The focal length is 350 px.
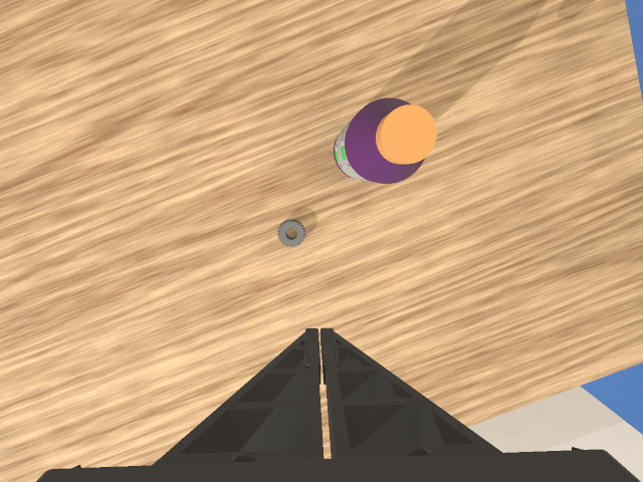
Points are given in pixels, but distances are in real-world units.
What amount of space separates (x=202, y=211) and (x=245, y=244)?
52 mm

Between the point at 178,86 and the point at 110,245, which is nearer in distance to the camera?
the point at 178,86

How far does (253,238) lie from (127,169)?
13.2cm

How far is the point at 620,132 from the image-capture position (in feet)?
1.110

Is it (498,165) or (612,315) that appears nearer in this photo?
(498,165)

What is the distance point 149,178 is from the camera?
1.066ft

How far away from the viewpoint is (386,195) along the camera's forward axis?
0.339 metres

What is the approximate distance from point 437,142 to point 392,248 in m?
0.111

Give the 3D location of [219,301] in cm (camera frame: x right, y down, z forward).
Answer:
(-10.3, 6.2, 35.2)

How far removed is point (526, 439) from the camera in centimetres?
59.9

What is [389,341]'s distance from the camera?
0.370 m

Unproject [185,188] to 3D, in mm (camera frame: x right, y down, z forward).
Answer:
(-129, -50, 328)

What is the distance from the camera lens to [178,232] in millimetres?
336

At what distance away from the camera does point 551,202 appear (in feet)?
1.145

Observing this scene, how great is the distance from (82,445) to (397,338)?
0.359 meters

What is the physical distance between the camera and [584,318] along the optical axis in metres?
0.377

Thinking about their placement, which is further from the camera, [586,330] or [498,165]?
[586,330]
